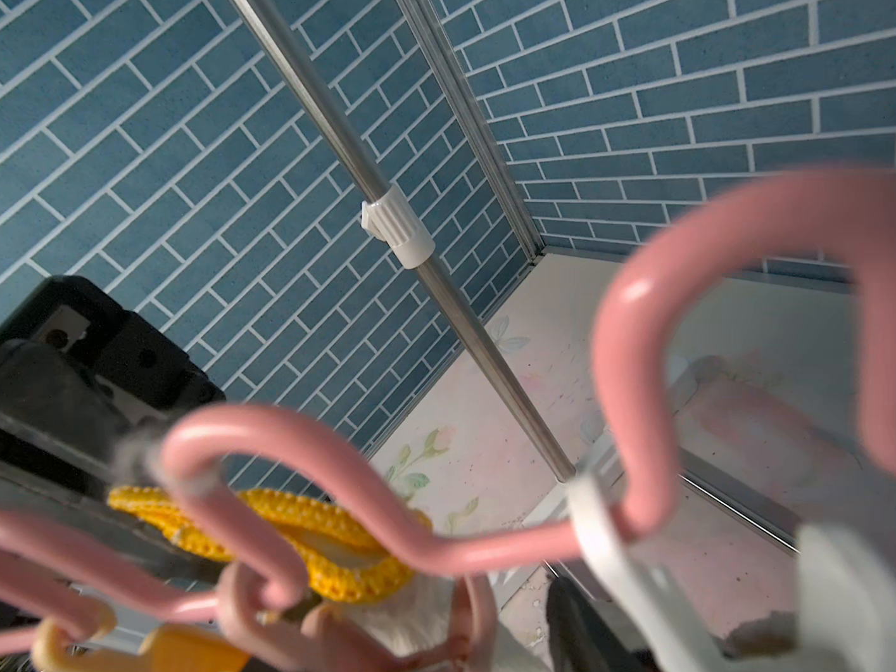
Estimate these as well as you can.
L/R of the pink peg @ column 337, row 639 w.r.t. gripper ... left
